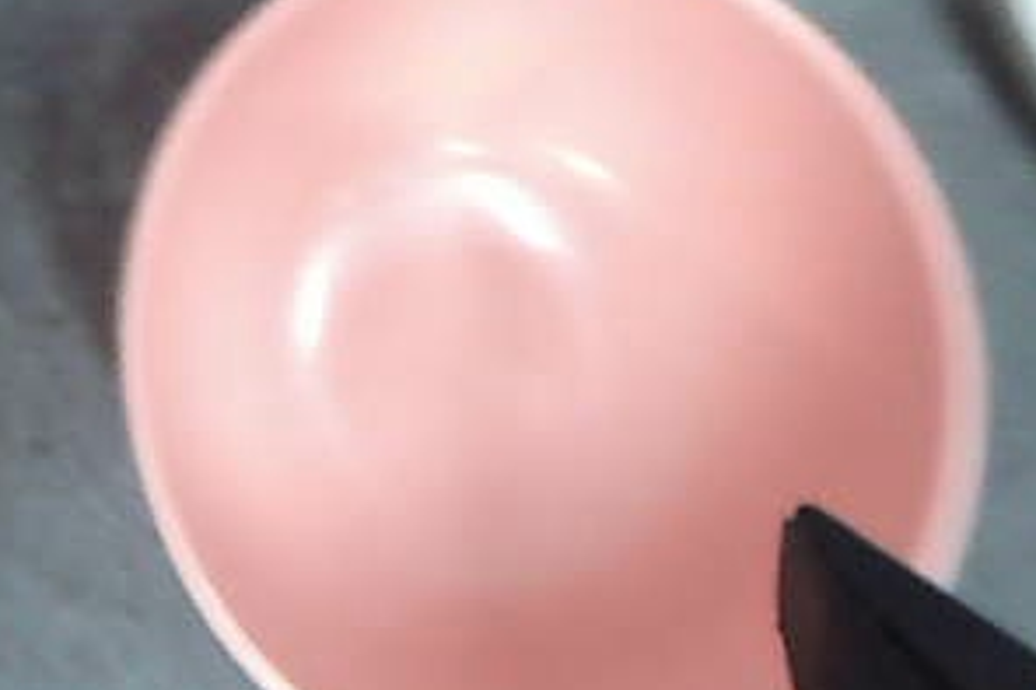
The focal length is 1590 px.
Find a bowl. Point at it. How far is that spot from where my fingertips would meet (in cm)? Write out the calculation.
Where the fingertips would meet: pixel (388, 563), depth ≈ 12.3 cm
Bowl: pixel (547, 267), depth ≈ 26.9 cm
Forward = object depth - fingertip depth = 26.9 - 12.3 = 14.6 cm
Right of the fingertips ≈ 2.8 cm
Down from the fingertips ≈ -1.5 cm
Distance = sqrt(forward^2 + right^2 + down^2) = sqrt(14.6^2 + 2.8^2 + (-1.5)^2) = 14.9 cm
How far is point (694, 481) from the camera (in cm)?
25.7
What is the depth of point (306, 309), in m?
0.256
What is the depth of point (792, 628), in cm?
11.9
